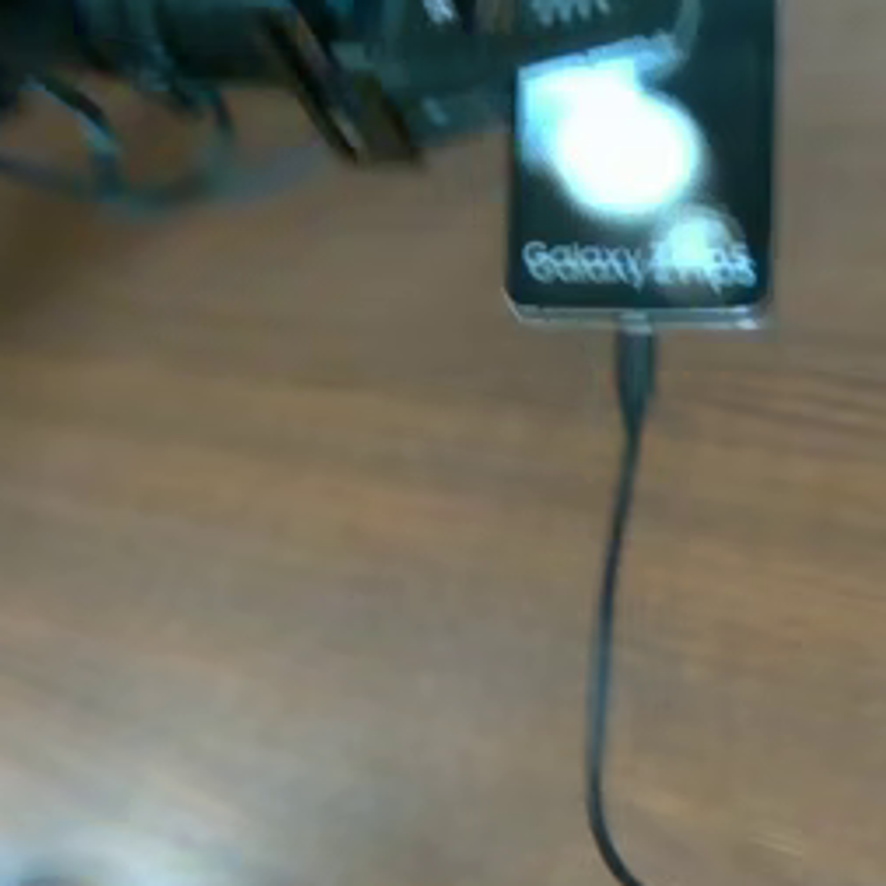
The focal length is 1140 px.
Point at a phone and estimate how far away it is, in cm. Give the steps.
Position in the image: (653, 113)
Opposite edges: (516, 119), (775, 125)
Apparent size = sqrt((775 - 516)^2 + (125 - 119)^2) = 259 px
Physical size: about 7.0 cm
Distance from the camera = focal length * physical size / apparent size = 1140 * 7.0 / 259 = 30.8 cm
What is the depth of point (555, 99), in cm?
30.8
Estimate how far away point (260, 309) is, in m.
0.680
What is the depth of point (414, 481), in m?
0.571
